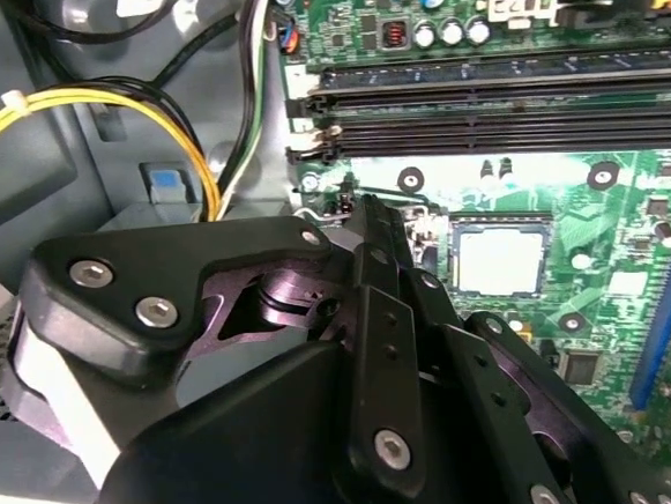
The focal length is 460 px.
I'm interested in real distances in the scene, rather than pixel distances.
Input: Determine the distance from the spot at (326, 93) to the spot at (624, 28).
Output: 4.0 in.
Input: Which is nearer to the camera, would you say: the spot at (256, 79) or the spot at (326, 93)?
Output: The spot at (326, 93).
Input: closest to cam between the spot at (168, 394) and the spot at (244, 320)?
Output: The spot at (168, 394).
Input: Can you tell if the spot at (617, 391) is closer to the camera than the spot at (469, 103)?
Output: No.
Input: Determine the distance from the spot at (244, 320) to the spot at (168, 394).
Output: 1.6 in.
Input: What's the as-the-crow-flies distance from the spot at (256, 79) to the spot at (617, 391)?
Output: 9.1 in.
